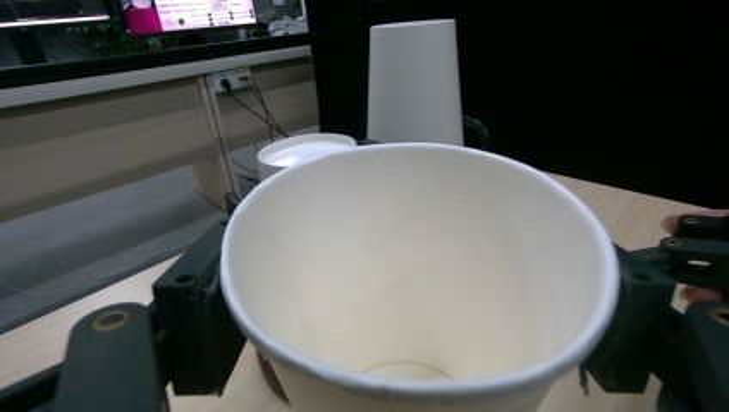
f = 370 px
**Question:** Judging from the image, how far is the spot at (153, 198) from the spot at (33, 304)? [feet] Tell me briefly.
**Answer:** Close to 2.7 feet.

**Question:** In this picture, how far from the camera is the spot at (578, 222)? [feet] Tell me briefly.
**Answer:** Approximately 0.2 feet.

**Question:** Which is the more distant of the spot at (71, 96) and the spot at (248, 72)? Answer in a sentence.
**Answer:** The farther one is the spot at (248, 72).

**Question:** Okay, the spot at (91, 301) versus the spot at (33, 304): which one's closer to the camera? Tell me briefly.
**Answer:** Looks like the spot at (91, 301).

